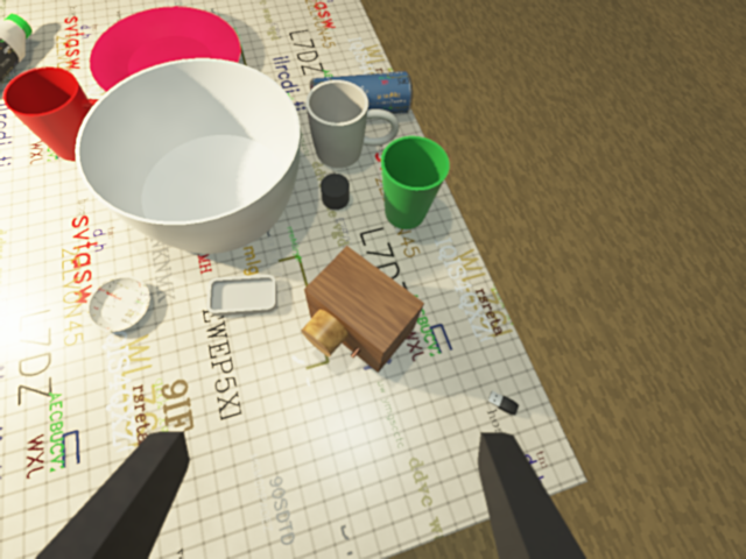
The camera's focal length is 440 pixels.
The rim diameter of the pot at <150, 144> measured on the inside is 0.220 meters.
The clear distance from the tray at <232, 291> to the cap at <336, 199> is 0.115 meters.
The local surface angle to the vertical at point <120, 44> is 68 degrees.
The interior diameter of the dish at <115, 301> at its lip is 0.059 meters.
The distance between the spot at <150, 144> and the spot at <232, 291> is 0.224 meters.
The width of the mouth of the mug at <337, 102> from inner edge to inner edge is 0.066 meters.
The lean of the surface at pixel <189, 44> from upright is 90 degrees.
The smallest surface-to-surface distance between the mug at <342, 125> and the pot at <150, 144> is 0.018 meters.
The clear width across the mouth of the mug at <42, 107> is 0.075 meters.
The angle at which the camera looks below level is 64 degrees.
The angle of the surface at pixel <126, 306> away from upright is 90 degrees.
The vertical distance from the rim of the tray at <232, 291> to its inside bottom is 0.008 meters.
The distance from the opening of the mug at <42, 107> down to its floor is 0.077 meters.
